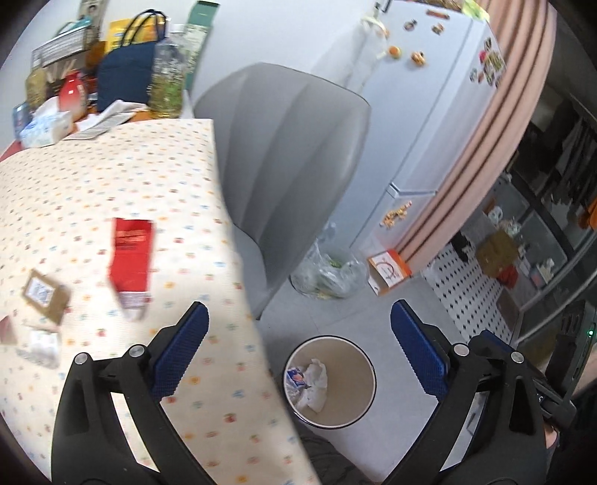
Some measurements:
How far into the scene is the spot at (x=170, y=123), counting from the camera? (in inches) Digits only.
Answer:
14.9
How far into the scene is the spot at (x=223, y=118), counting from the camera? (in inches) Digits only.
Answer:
20.7
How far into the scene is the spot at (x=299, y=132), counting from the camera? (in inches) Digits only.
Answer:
19.2
